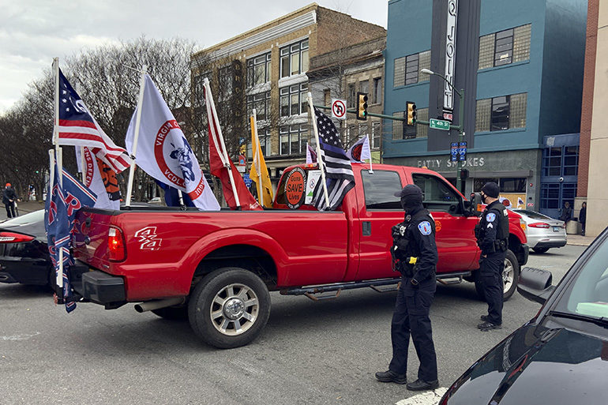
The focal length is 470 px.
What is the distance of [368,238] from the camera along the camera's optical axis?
5.87 m

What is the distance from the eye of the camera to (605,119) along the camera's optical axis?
828 inches

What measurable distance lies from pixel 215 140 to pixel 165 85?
1960 centimetres

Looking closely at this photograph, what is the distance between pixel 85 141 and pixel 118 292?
6.44 feet

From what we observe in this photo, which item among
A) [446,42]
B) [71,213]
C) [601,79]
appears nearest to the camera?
[71,213]

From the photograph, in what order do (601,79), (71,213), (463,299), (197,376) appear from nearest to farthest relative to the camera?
(197,376) < (71,213) < (463,299) < (601,79)

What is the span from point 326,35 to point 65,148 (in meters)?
20.6

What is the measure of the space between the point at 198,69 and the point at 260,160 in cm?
1962

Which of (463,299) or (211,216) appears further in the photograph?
(463,299)

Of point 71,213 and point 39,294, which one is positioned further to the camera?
point 39,294

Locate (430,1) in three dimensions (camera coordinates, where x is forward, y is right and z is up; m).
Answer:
(28.86, 7.79, 12.33)

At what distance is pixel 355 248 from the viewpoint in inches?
228

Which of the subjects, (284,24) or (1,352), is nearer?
(1,352)

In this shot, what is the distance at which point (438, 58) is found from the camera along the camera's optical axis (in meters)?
28.1

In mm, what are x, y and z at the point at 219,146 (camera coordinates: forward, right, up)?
(6402, -1158, 765)

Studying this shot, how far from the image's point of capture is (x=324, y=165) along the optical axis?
602 cm

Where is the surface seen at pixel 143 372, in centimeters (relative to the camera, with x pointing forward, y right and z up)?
(427, -146, -155)

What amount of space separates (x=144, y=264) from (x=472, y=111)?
26.1 meters

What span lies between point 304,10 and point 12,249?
33930 mm

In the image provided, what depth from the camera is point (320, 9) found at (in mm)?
36156

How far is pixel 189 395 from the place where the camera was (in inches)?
148

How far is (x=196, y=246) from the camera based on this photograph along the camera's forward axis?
4684 millimetres

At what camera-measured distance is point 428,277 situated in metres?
4.04
